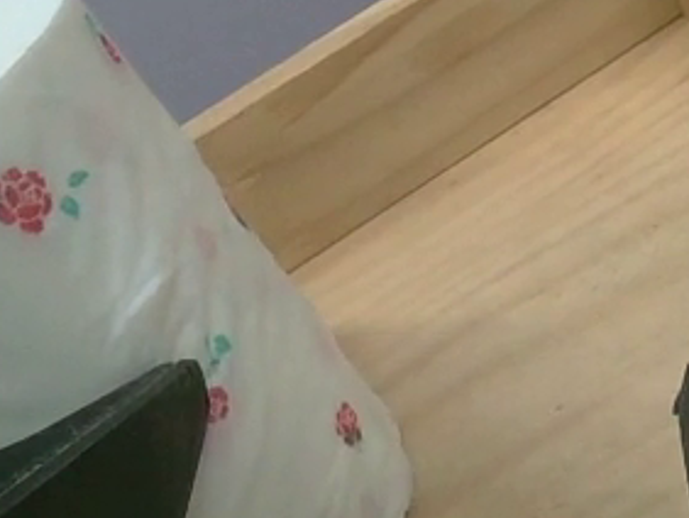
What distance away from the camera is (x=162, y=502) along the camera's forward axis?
138 mm

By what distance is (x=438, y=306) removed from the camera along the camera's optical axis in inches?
9.56

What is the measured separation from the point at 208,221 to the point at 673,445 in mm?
96

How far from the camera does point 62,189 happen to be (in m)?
0.138

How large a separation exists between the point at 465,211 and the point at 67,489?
175 mm

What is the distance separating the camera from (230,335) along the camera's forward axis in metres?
0.160

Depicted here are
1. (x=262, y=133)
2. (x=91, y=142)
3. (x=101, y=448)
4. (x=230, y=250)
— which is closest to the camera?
(x=101, y=448)

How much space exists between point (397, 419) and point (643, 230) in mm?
75

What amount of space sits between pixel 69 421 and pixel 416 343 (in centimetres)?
12.6

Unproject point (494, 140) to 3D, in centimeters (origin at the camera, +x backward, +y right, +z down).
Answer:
(-28.5, 4.5, -3.6)

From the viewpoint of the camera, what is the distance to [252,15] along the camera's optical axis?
40.5 cm

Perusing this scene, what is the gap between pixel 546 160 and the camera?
26.6cm

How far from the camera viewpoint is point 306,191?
0.277 metres

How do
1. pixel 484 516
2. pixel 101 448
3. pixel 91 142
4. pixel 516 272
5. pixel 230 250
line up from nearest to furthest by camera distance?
pixel 101 448 < pixel 91 142 < pixel 230 250 < pixel 484 516 < pixel 516 272

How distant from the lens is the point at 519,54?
27.7 cm

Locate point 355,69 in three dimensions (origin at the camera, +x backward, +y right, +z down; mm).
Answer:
(-266, 4, -52)

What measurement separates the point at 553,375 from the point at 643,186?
2.42 inches

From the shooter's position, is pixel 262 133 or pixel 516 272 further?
pixel 262 133

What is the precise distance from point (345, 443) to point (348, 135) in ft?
0.377

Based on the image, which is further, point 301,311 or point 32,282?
point 301,311

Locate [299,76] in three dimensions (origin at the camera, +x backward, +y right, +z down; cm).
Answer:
(-26.4, -1.2, -4.9)

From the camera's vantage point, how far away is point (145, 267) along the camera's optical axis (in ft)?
0.480

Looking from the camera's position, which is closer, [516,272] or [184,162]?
[184,162]
